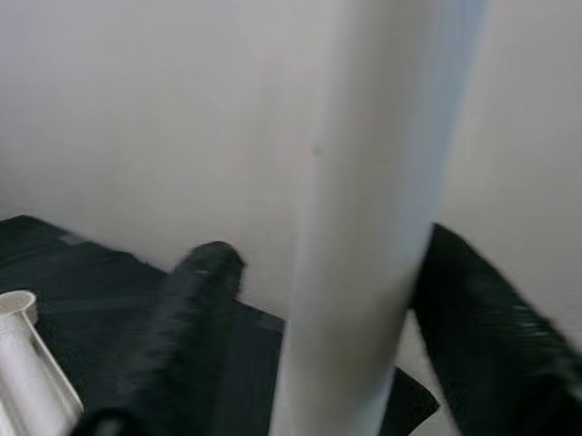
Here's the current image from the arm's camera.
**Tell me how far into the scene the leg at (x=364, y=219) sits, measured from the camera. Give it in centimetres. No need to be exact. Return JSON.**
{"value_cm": 7}

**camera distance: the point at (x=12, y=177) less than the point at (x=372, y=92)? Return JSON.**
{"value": false}

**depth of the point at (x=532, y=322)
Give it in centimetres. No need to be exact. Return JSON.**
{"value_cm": 6}

